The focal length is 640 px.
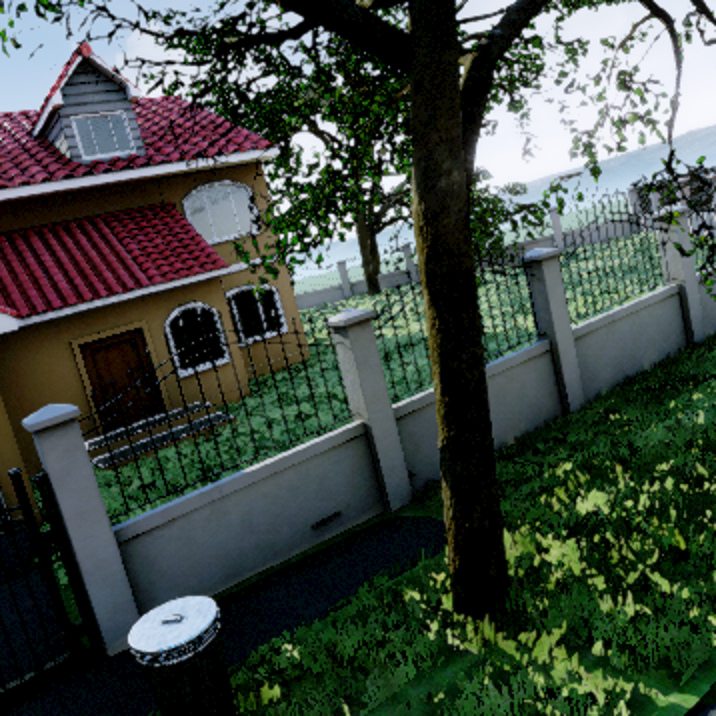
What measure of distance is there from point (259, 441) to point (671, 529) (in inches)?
303

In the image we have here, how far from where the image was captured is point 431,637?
5470 mm

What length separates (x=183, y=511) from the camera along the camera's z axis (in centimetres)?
662

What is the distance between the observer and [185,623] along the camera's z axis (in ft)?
14.7

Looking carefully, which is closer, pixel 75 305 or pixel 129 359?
pixel 75 305

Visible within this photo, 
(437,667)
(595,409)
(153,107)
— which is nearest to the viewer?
(437,667)

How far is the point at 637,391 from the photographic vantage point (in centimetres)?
1069

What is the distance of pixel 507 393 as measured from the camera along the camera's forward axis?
378 inches

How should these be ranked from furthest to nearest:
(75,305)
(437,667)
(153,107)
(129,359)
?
(153,107) > (129,359) > (75,305) > (437,667)

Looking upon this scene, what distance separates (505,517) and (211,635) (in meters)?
4.04

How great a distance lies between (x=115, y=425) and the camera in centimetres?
1406

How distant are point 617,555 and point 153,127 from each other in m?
17.2

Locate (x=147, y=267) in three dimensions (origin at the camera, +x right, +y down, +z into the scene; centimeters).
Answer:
(-500, -214, 1457)

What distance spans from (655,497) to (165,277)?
37.1 ft

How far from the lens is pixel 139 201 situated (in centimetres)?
1637

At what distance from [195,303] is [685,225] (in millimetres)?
10244

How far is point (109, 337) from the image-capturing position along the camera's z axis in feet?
45.8

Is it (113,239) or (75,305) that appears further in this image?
(113,239)

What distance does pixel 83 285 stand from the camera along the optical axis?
13623mm

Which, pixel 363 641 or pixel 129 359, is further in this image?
pixel 129 359

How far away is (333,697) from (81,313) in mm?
11021

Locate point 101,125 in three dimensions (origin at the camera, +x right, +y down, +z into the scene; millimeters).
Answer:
(-6642, -5988, 15815)

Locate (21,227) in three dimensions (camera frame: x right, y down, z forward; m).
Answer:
(-8.16, -3.16, 14.65)
